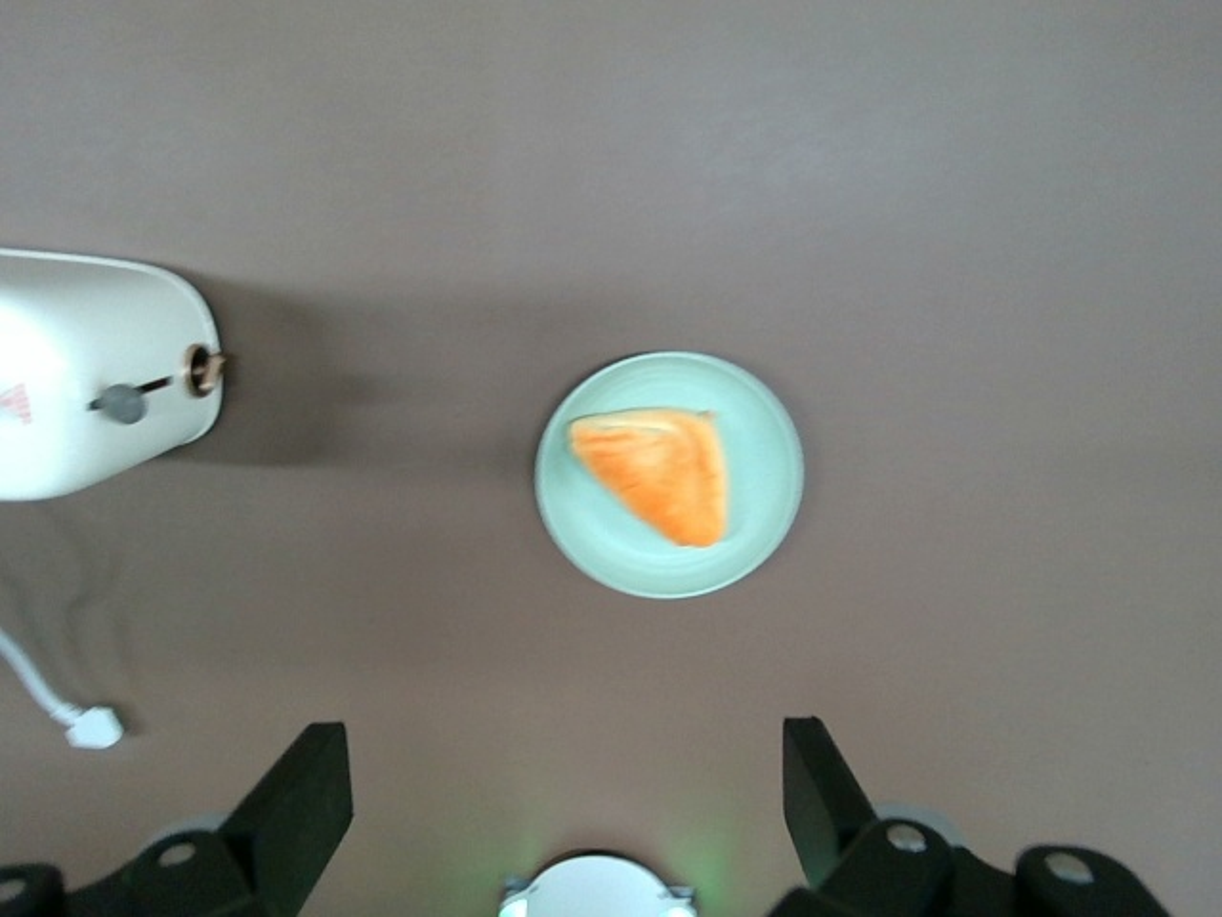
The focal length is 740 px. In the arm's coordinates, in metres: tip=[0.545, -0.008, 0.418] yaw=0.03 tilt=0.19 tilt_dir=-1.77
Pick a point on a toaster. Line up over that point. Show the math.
Toaster: at (77, 373)
Going straight down, the gripper lands at: (631, 359)
Gap right in the picture ≈ -0.312 m
Gap up in the picture ≈ 0.024 m
Picture right, in the arm's axes = (cos(yaw), sin(yaw)) = (cos(0.03), sin(0.03)) = (1.000, 0.030)
Picture up, in the arm's axes = (-sin(yaw), cos(yaw)) = (-0.030, 1.000)
Move = gap right · picture right + gap up · picture up = -0.312 · (1.000, 0.030) + 0.024 · (-0.030, 1.000) = (-0.313, 0.015) m
New position = tip + move = (0.545, -0.008) + (-0.313, 0.015) = (0.232, 0.007) m
Length of the move = √((-0.313)² + 0.015²) = 0.313 m
Lined up before the move (within 0.02 m)? 0.313 ≥ 0.02, so no
